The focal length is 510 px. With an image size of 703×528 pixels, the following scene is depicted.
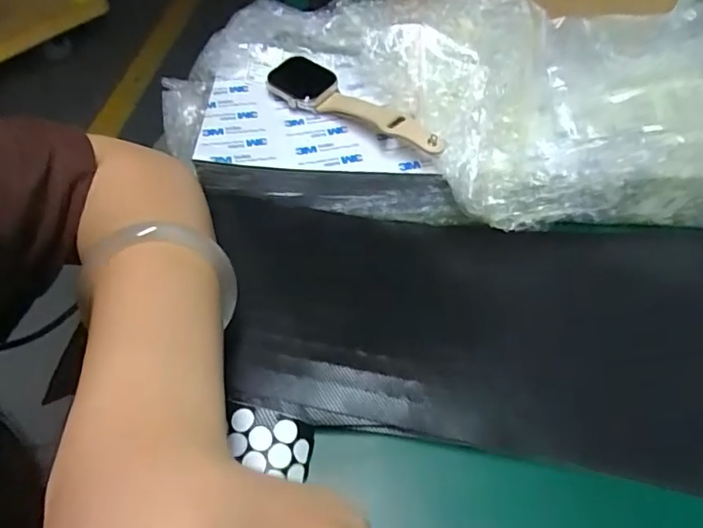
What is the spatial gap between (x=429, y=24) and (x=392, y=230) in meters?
0.132

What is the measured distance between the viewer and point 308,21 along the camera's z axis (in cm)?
35.0

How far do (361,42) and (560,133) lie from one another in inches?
5.39

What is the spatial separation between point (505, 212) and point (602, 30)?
0.169m

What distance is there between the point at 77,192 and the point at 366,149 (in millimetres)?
160

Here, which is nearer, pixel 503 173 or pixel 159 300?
pixel 159 300

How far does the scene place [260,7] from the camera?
36.9 cm

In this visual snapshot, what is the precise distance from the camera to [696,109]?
0.980ft

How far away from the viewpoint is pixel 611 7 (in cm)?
35.4

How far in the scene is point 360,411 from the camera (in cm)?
23.4

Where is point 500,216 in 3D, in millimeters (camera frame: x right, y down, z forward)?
(79, -25, 274)

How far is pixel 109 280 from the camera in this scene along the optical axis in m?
0.192

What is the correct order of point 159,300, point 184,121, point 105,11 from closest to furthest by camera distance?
point 159,300 < point 184,121 < point 105,11

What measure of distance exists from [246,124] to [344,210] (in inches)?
3.20

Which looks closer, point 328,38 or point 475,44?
point 475,44

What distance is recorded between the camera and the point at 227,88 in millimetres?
339

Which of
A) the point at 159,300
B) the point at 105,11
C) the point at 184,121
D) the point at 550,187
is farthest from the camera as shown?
the point at 105,11

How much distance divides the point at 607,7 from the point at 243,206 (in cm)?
27.9

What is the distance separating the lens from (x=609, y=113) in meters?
0.316

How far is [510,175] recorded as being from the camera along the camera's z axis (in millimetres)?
285

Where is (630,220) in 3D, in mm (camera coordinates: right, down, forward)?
(168, -26, 316)

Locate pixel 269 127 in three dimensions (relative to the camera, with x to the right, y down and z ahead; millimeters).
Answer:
(-51, -85, 319)

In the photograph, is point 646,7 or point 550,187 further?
point 646,7
